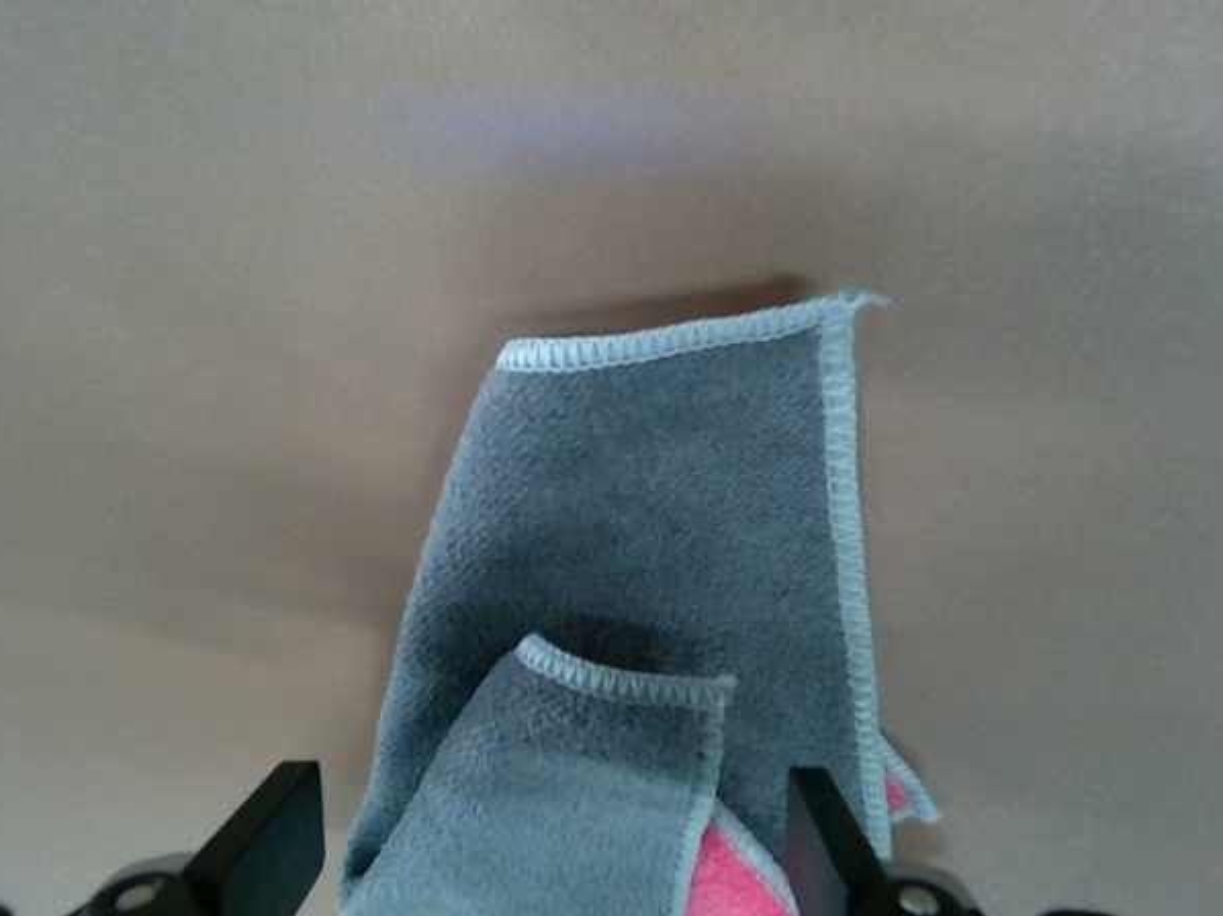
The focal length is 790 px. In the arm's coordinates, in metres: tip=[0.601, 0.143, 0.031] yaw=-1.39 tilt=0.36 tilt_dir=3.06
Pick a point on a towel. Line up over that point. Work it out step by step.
Towel: pixel (635, 632)
Going straight down, the gripper lands at: (566, 761)
Gap right in the image ≈ 0.014 m
Gap up in the image ≈ 0.019 m
Image right, in the arm's axes = (cos(yaw), sin(yaw)) = (cos(-1.39), sin(-1.39)) = (0.180, -0.984)
Image up, in the arm's axes = (-sin(yaw), cos(yaw)) = (0.984, 0.180)
Move = gap right × image right + gap up × image up = 0.014 × (0.180, -0.984) + 0.019 × (0.984, 0.180) = (0.021, -0.010) m
Target = tip + move = (0.601, 0.143) + (0.021, -0.010) = (0.622, 0.133) m
Length of the move = √(0.021² + (-0.010)²) = 0.023 m
Lined up already (within 0.02 m)? 0.023 ≥ 0.02, so no
